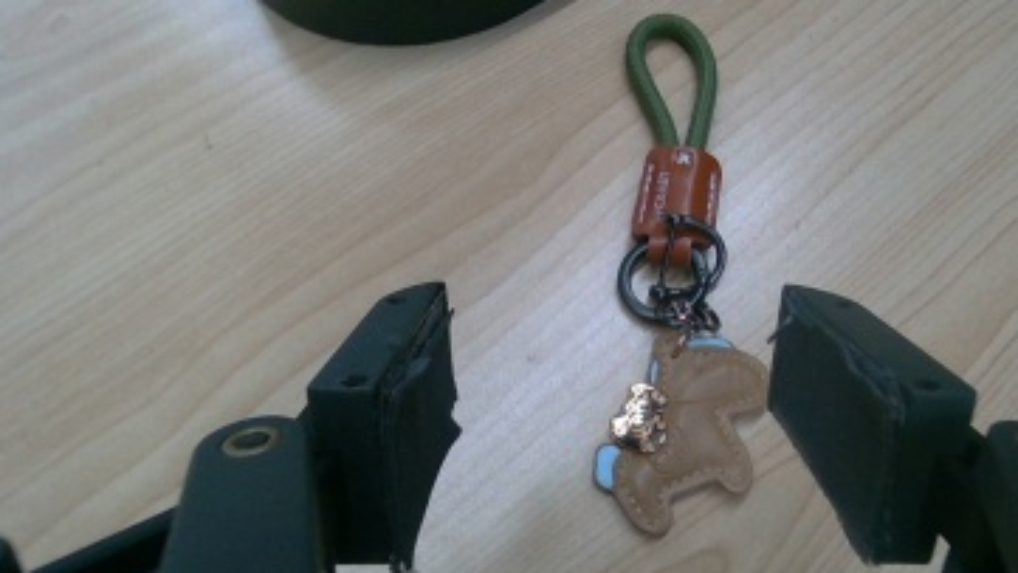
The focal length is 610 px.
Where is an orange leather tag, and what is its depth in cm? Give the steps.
Location: (681, 176)
Opposite edges: (639, 199), (714, 213)
Apparent size = √((714 - 639)² + (213 - 199)²) = 76 px
Real size ≈ 2.4 cm
Distance = focal length · real size / apparent size = 610 · 2.4 / 76 = 19.3 cm
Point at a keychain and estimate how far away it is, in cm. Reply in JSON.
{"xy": [672, 453], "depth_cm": 16.9}
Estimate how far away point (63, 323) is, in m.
0.190
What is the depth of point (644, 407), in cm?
17.3
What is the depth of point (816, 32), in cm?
23.4
